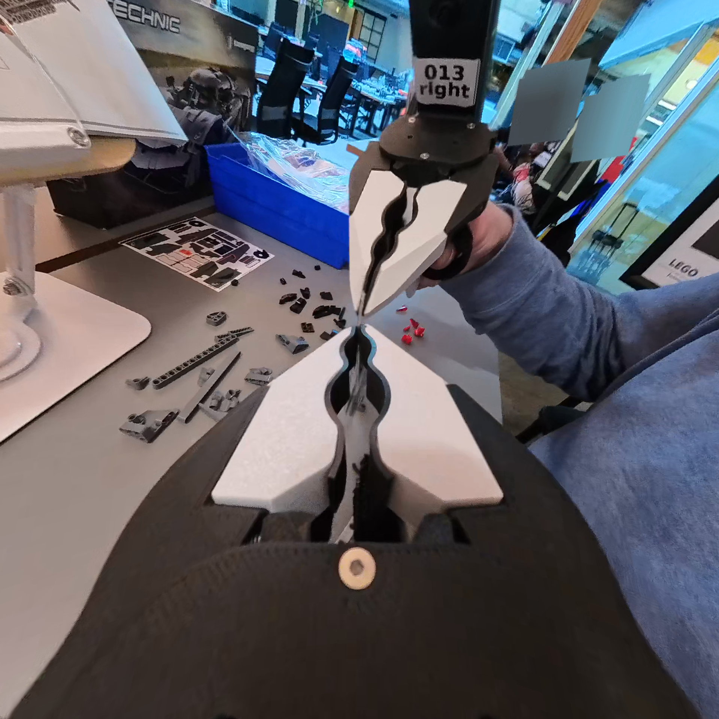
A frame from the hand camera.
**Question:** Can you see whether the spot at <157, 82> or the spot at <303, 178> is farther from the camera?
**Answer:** the spot at <303, 178>

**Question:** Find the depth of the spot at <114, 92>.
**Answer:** 258mm

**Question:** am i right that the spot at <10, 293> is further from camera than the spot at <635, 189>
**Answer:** no

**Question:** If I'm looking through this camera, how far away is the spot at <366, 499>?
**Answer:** 280mm

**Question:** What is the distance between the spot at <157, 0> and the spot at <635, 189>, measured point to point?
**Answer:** 4569mm

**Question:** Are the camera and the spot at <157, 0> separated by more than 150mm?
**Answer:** yes

